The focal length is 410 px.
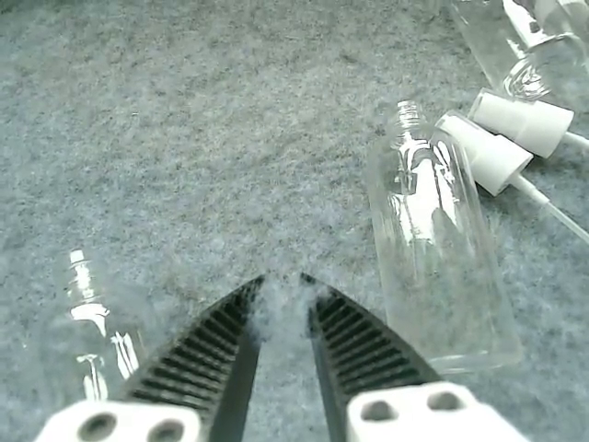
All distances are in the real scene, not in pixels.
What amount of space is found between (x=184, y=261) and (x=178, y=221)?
0.020 meters

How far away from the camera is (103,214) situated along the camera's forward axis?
19.4cm

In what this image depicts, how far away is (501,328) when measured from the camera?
166mm

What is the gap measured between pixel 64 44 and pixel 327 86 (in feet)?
0.518

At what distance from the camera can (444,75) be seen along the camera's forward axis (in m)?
0.224

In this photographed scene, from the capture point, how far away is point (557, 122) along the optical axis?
18.4 cm

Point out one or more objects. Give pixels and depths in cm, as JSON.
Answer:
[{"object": "small bottle", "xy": [93, 342], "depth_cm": 16.9}]

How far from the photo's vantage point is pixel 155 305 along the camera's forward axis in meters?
0.175

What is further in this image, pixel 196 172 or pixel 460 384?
pixel 196 172

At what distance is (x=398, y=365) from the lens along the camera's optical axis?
90 mm

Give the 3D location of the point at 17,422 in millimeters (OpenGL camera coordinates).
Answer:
(-105, -77, -157)

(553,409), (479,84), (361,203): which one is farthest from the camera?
(479,84)

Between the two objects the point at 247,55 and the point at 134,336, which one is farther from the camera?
the point at 247,55

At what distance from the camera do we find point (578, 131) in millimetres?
206

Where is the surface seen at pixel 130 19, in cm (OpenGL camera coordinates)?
(-10.0, 12.1, -25.3)

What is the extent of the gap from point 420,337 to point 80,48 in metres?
0.242

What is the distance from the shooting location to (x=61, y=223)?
193 millimetres

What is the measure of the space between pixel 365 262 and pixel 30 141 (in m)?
0.180
